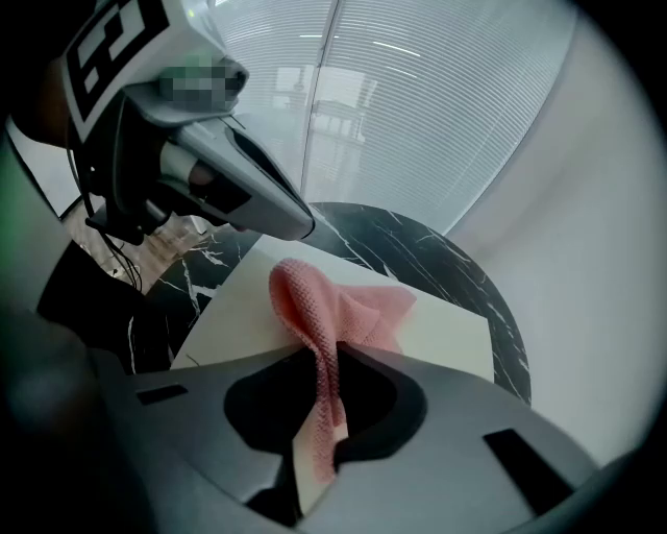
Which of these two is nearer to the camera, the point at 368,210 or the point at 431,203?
the point at 368,210

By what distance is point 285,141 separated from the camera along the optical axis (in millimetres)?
858

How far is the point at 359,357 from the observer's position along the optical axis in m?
0.080

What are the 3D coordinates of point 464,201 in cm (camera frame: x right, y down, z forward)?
(77.1, -37.0, 72.7)

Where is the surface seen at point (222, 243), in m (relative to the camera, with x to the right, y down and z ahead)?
(-0.168, -0.033, 0.210)

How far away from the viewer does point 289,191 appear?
0.111 m

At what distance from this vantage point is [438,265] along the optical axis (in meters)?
0.292

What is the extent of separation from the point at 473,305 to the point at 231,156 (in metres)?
0.413

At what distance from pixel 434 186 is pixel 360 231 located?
0.802 m

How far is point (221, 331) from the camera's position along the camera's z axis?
99mm

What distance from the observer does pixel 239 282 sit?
125mm

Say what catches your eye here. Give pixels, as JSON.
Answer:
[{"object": "pink waffle-weave cloth", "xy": [343, 312]}]

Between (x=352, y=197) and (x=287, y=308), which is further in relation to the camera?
(x=352, y=197)

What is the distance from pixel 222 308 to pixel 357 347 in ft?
0.350

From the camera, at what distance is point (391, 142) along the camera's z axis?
68.6cm

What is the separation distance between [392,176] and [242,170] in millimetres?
972

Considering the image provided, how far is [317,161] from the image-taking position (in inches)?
35.74

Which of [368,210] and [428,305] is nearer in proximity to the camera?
[428,305]
